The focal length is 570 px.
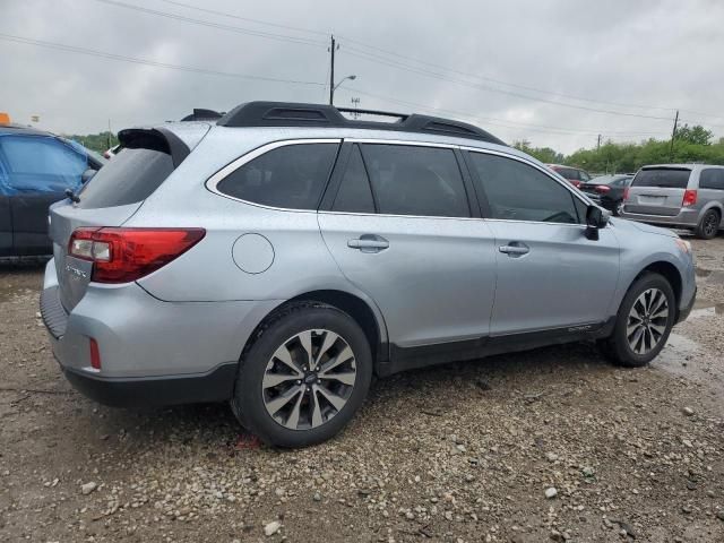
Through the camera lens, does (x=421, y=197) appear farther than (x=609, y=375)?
No

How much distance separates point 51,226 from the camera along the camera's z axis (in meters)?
3.15

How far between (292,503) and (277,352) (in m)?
0.68

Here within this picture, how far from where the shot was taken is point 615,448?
309 cm

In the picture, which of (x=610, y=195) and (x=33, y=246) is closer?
(x=33, y=246)

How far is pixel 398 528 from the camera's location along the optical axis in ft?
7.77

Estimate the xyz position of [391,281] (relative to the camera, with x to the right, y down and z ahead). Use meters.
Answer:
(0.16, 0.05, 2.98)

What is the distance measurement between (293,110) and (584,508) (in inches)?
95.1

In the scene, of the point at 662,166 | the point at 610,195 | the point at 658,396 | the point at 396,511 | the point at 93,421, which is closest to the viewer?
the point at 396,511

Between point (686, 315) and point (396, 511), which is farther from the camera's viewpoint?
point (686, 315)

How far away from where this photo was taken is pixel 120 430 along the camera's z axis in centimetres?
304

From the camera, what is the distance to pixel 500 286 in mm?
3426

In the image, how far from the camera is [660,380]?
13.5ft

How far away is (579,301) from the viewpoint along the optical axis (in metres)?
3.87

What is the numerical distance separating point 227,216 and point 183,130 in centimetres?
58

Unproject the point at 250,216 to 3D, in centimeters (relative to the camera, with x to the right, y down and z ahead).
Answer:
(-52, -26, 265)

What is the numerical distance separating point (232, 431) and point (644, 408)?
2.56 metres

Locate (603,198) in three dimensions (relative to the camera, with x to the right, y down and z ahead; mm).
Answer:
(7252, -2191, 16969)

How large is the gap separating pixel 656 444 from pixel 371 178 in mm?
2179

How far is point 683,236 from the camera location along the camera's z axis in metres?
13.3

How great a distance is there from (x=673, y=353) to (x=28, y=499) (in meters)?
4.72

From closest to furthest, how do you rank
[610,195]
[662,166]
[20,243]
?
1. [20,243]
2. [662,166]
3. [610,195]

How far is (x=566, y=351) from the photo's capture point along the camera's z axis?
465cm
